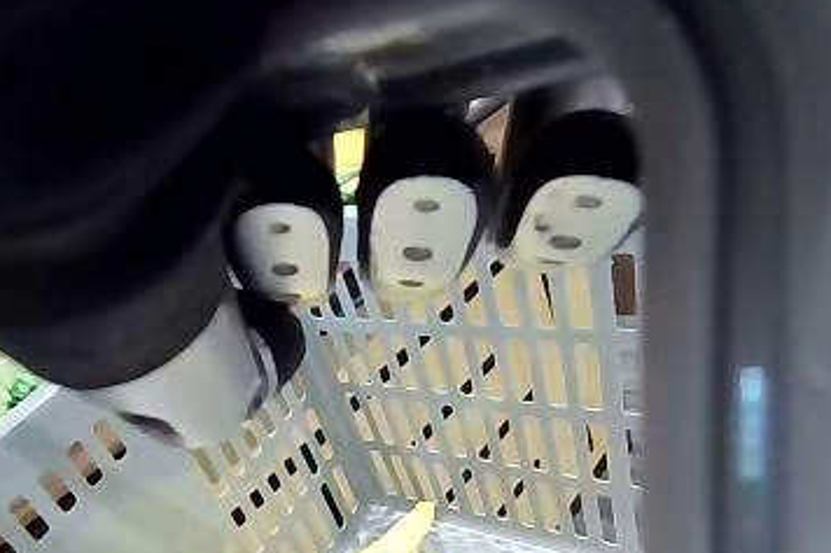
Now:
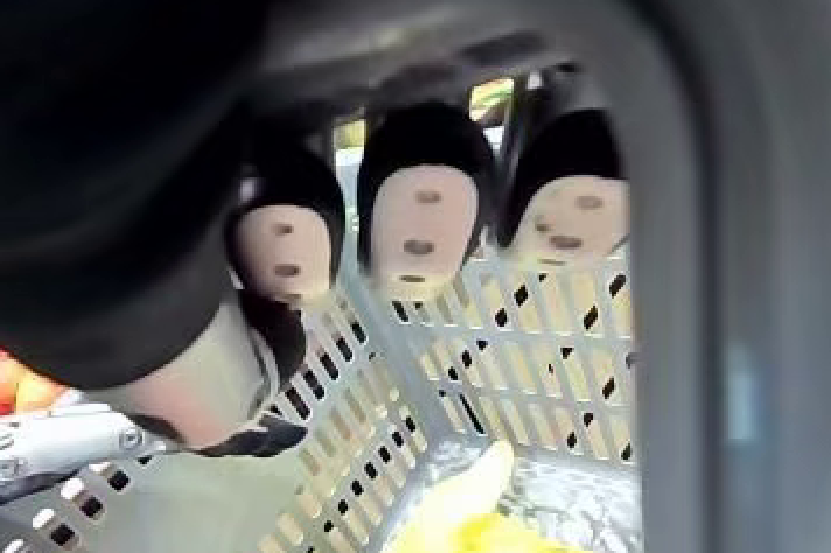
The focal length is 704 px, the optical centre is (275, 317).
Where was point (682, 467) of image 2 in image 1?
on the gripper
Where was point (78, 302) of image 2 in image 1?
on the gripper
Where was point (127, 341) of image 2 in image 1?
on the gripper
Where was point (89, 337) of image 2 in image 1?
on the gripper
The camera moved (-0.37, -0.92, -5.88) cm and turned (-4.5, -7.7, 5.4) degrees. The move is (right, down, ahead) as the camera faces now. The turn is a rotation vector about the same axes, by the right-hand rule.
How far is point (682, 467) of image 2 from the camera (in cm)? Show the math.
Same point in image 1: it moves with the camera, so can't triangulate
Estimated depth ≈ 6.1 cm
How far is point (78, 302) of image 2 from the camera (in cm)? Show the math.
Same point in image 1: it moves with the camera, so can't triangulate
Estimated depth ≈ 7.6 cm
